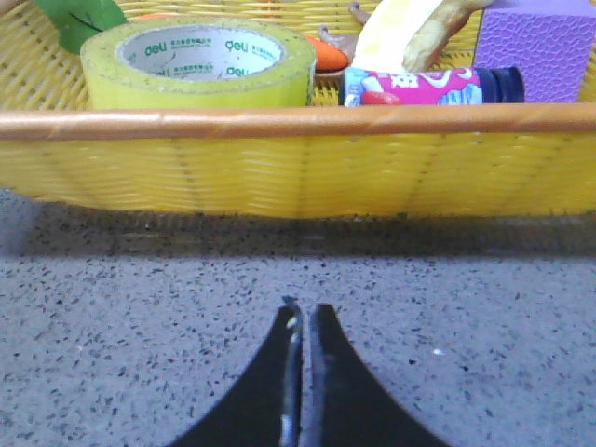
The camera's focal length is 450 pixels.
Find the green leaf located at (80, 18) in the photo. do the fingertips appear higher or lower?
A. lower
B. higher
A.
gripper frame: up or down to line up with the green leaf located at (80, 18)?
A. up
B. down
A.
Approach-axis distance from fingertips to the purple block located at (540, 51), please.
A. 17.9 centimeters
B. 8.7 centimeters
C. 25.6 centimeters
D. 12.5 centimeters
A.
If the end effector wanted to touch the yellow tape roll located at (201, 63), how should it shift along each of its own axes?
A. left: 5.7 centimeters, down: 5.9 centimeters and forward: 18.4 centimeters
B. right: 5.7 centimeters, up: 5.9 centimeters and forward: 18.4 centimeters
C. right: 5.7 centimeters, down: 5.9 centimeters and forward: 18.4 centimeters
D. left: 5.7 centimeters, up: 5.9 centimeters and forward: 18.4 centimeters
D.
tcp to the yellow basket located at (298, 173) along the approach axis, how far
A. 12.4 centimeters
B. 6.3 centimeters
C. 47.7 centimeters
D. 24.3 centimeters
B.
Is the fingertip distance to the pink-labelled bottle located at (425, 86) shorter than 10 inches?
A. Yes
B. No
A.
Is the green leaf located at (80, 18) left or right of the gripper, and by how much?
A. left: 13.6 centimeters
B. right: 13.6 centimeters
A.
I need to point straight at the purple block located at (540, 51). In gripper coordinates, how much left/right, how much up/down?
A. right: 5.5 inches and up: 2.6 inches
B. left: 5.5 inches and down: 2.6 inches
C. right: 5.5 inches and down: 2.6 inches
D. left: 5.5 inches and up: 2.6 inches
A.
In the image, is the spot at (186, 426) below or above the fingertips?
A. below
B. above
A.
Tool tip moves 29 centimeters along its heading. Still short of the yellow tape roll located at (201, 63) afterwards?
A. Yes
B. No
B.
